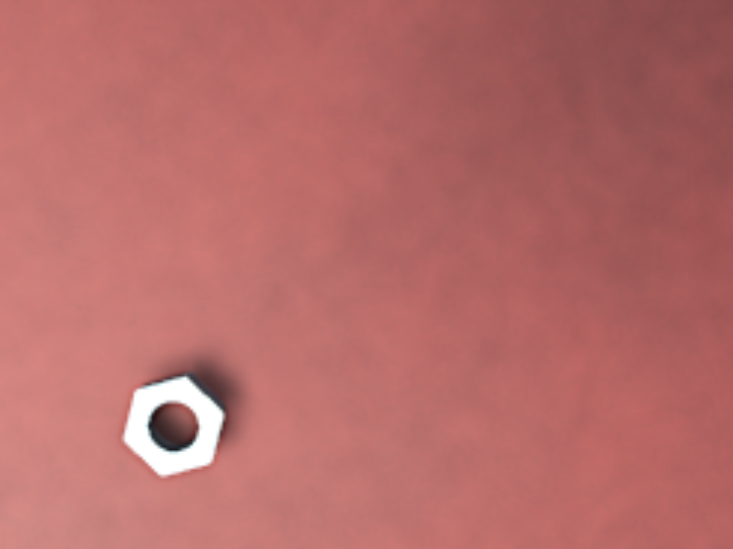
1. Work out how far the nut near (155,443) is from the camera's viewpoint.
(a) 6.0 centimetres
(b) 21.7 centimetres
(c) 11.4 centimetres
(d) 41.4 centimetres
(b)
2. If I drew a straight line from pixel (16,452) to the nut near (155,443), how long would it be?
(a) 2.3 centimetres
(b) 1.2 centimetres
(a)
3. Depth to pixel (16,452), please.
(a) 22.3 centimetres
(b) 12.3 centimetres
(a)
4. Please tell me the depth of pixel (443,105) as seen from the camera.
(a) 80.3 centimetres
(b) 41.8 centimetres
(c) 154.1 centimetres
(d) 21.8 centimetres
(d)
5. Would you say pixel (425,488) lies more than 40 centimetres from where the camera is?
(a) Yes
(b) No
(b)
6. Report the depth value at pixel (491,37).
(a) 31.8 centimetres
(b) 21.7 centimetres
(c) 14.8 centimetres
(b)
